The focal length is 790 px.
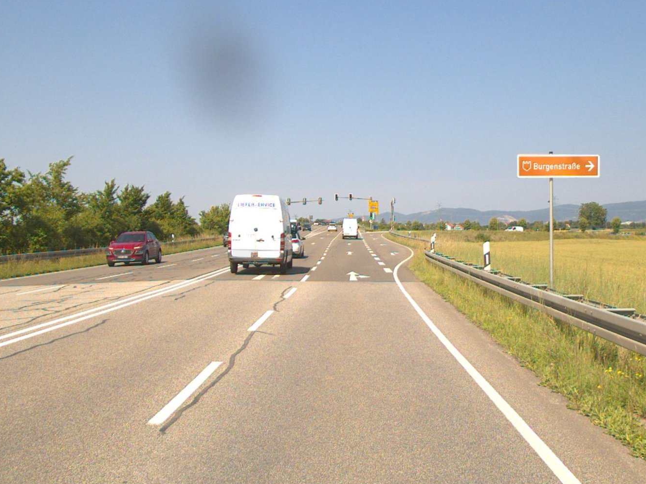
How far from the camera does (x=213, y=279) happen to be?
24.8 metres

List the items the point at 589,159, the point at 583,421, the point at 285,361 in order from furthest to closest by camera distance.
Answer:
the point at 589,159
the point at 285,361
the point at 583,421

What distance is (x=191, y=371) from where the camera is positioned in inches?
343

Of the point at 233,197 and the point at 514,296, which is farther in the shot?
the point at 233,197

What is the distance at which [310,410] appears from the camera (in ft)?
22.4

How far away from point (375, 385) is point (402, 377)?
1.85 feet

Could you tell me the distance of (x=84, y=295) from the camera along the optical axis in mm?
19339

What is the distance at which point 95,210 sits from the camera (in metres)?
61.5

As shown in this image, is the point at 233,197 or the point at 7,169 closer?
the point at 233,197

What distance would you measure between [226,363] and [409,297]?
9778 mm

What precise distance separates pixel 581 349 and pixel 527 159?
6180 millimetres

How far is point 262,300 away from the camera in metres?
17.6

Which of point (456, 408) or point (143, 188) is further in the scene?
point (143, 188)

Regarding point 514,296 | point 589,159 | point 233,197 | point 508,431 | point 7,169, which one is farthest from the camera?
point 7,169

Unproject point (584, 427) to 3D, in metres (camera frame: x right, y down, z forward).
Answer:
(2.11, 1.43, 6.25)

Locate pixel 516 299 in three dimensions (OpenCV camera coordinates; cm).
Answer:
(320, 91, 1283)

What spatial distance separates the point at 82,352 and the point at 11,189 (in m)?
35.0

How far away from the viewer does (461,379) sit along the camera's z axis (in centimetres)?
833

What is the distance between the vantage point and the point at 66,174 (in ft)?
173

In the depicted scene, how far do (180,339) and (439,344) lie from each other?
3.66 m

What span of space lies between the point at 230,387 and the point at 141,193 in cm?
6571

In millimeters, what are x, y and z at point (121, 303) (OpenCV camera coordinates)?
(-4160, 1217, 16552)

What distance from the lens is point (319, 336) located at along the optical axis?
11757 millimetres
